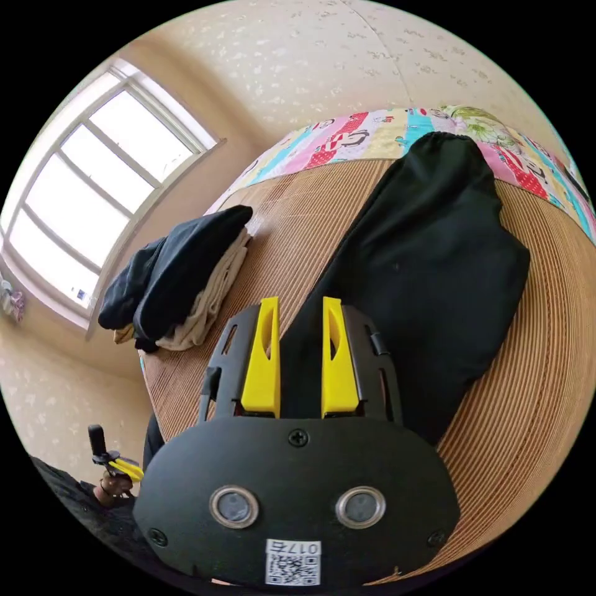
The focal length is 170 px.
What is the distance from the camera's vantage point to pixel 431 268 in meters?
0.16

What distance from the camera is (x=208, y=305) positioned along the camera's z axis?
0.955ft

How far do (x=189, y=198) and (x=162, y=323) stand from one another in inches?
52.37

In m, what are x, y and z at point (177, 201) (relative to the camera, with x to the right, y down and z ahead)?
(-0.922, -0.776, 0.996)

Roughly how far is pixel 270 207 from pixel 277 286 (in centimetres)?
27.5

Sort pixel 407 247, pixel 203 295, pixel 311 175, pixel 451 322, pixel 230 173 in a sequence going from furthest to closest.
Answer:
pixel 230 173 → pixel 311 175 → pixel 203 295 → pixel 407 247 → pixel 451 322

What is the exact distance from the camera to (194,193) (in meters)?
1.05

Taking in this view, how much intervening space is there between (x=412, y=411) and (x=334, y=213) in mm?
309

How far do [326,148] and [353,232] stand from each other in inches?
19.65

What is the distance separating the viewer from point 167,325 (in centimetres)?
24.3

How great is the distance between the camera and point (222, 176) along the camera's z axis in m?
1.13

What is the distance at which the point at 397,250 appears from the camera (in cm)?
19.0

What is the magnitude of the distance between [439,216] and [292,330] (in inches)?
10.18

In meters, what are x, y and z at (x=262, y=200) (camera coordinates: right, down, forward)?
(-0.107, -0.309, 0.465)

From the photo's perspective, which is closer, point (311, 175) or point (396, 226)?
point (396, 226)

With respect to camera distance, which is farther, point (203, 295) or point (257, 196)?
point (257, 196)

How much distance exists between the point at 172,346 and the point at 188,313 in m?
0.11

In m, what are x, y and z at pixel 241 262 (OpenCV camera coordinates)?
(-0.122, -0.087, 0.350)

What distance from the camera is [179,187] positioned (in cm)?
95.7

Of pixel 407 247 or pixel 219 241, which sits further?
pixel 219 241

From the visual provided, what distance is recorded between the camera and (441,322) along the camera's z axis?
13.5cm

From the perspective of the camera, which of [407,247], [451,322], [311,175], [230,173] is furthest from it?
[230,173]

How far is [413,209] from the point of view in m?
0.20
